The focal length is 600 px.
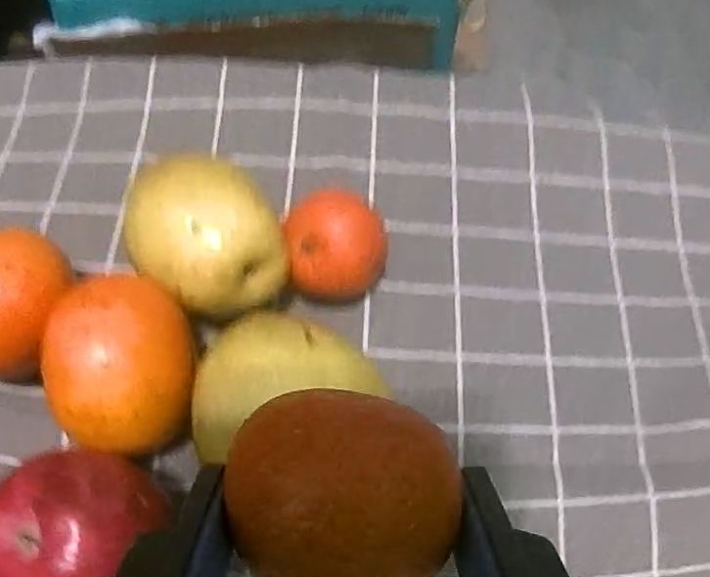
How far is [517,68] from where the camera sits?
950mm

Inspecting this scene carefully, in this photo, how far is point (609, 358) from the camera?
0.833ft

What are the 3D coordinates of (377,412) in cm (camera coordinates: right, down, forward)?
(0.4, 2.2, 10.7)

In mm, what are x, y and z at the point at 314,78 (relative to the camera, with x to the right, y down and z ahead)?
(-21, -110, 302)

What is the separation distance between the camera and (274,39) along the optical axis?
0.474 meters

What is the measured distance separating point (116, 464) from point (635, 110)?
39.33 inches

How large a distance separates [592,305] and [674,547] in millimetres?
117

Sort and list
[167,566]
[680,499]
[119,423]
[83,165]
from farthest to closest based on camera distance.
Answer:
[83,165]
[680,499]
[119,423]
[167,566]

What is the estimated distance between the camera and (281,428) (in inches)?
4.13

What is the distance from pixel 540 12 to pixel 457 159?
3.155 feet

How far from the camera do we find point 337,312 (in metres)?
0.261

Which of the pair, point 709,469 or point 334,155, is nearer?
point 709,469

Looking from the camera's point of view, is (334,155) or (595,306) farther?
(334,155)

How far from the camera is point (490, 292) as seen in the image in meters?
0.270

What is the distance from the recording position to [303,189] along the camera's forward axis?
290 mm

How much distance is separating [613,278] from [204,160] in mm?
194

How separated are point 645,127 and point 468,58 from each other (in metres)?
0.287

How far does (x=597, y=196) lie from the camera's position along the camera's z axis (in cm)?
29.0

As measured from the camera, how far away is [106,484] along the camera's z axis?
16.1 centimetres

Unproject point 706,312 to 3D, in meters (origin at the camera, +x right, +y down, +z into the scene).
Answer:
(0.173, 0.009, 0.262)

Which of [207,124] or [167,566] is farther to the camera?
[207,124]

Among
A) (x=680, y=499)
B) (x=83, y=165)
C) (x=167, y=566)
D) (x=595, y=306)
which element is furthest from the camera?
(x=83, y=165)

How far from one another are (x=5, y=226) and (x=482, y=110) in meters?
0.253
